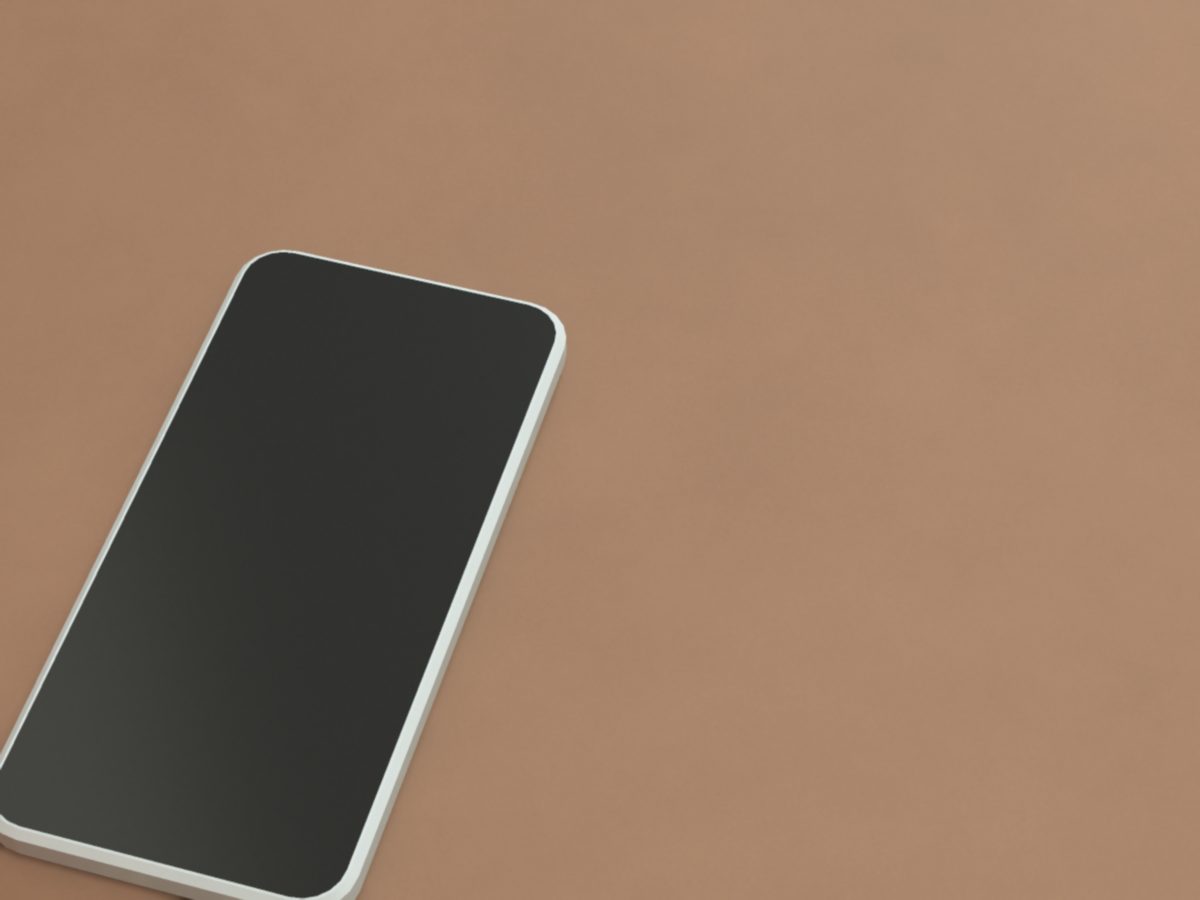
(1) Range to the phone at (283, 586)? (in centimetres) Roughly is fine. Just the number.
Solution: 55
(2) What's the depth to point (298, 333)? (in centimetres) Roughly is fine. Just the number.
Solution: 59
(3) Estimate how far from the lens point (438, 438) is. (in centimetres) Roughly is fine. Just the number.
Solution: 57
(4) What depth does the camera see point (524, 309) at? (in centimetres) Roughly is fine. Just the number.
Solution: 59
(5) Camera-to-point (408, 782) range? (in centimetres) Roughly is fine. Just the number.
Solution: 53
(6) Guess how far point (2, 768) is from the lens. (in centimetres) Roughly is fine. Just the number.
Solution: 52
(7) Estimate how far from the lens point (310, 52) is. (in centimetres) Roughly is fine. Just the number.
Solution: 65
